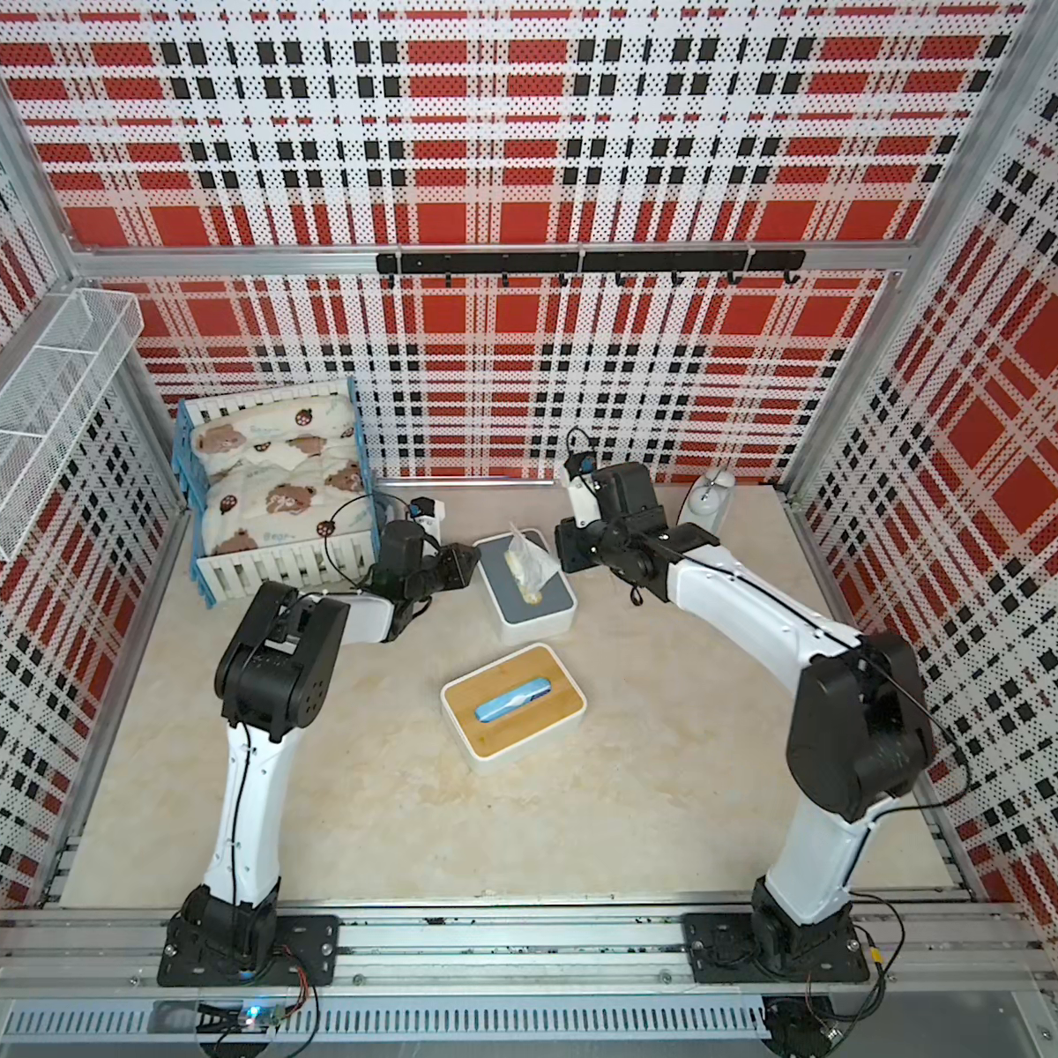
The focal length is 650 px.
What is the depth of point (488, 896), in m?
0.794
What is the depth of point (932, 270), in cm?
90.8
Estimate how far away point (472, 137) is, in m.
0.808
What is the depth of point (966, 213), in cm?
85.0
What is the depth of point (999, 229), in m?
0.804
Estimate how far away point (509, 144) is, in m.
0.818
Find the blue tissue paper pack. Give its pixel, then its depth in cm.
(495, 707), 89.9 cm
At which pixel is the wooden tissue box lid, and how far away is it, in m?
(495, 706), 0.900 m
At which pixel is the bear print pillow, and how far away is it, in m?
(289, 471), 1.145 m
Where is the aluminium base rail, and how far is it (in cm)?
(413, 980), 74.3 cm
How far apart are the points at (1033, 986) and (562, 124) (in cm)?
114.5
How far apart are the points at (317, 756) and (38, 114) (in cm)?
88.5
